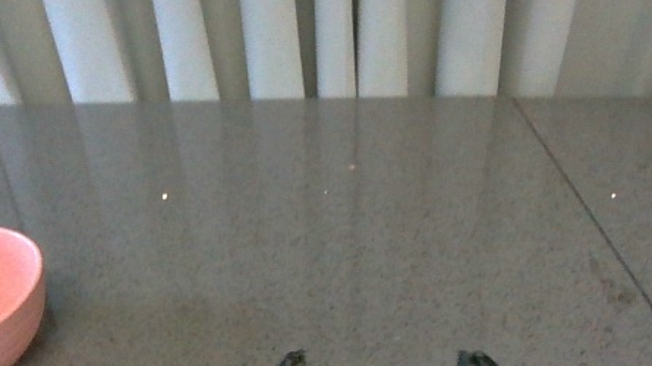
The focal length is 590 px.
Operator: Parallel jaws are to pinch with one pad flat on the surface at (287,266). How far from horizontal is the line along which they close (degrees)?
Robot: approx. 90 deg
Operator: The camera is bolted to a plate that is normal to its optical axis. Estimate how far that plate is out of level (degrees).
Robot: approx. 62 deg
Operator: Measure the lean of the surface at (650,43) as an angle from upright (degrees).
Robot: approx. 2 deg
